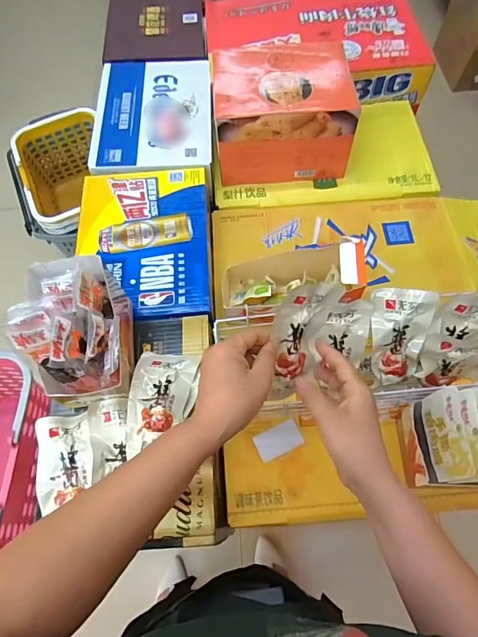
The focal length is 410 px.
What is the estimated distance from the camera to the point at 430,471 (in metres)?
0.441

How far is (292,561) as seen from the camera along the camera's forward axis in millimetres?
1198

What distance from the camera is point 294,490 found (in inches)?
20.11

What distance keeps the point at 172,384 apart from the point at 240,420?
151 mm

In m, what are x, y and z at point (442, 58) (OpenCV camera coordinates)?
(1.025, -1.308, 2.043)

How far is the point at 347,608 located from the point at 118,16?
1.528 m

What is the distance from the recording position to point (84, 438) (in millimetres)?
482

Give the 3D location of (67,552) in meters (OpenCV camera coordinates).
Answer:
(-0.119, 0.163, 0.289)

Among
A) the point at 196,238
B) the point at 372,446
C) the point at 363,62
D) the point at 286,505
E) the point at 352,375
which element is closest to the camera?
the point at 372,446

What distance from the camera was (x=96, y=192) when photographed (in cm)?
66.7

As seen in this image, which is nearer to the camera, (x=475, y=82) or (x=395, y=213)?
(x=395, y=213)

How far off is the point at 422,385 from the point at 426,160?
1.457 ft

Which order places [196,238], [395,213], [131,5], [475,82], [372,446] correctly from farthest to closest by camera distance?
1. [475,82]
2. [131,5]
3. [395,213]
4. [196,238]
5. [372,446]

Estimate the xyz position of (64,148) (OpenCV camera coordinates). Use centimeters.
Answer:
(-63.6, -61.9, 149.2)

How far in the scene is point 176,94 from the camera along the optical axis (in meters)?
0.765

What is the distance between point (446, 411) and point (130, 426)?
338mm

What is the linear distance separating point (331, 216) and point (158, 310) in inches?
13.41

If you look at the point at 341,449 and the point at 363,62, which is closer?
the point at 341,449

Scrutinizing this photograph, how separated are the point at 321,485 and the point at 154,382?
0.243 metres

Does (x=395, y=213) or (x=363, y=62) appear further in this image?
(x=363, y=62)

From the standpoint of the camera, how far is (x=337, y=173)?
0.722 meters

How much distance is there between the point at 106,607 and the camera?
1.084 metres

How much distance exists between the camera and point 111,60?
2.676 feet
